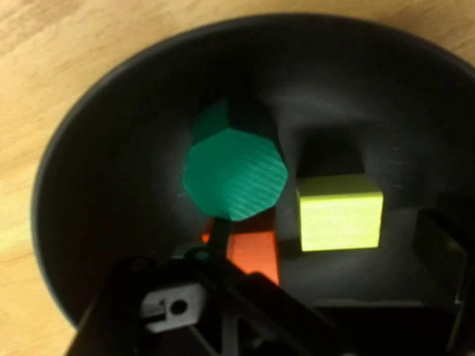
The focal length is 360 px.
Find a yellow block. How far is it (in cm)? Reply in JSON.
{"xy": [340, 199], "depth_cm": 14.7}
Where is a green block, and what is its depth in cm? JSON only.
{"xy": [235, 173], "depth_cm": 12.5}
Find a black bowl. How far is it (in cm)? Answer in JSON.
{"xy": [386, 110], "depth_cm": 14.5}
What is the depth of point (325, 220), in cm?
15.3
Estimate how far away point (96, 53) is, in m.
0.154
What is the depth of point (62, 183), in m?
0.120
